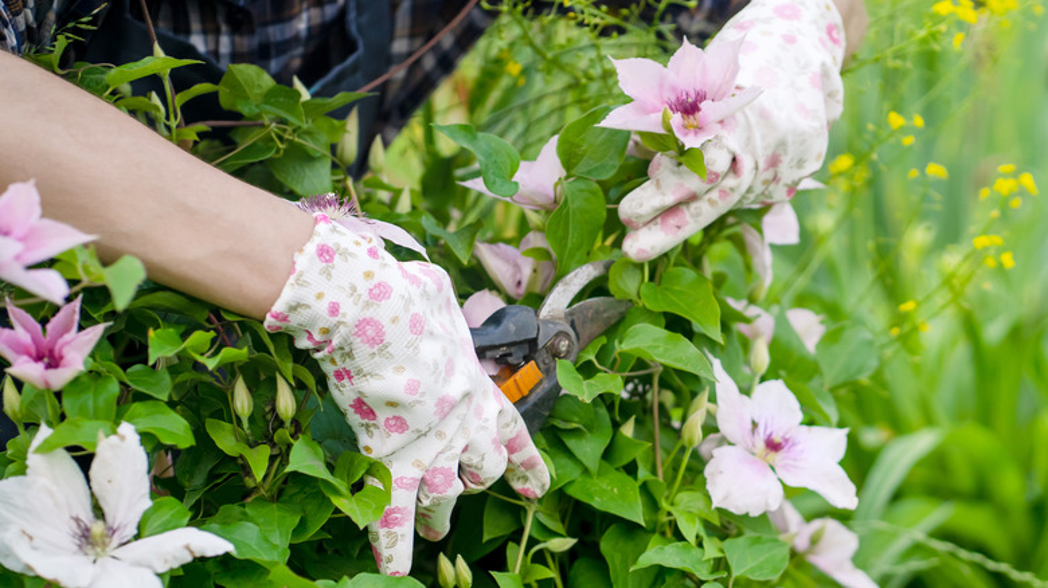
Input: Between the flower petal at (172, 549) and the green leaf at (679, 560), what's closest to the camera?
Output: The flower petal.
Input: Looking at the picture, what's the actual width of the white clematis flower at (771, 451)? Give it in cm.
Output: 10.0 cm.
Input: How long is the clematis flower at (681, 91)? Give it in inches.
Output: 3.6 in.
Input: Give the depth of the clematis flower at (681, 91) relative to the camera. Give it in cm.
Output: 76.0 cm.
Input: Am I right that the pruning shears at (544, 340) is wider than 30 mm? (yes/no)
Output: Yes.
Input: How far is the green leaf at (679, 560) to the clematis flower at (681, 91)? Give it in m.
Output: 0.271 m.
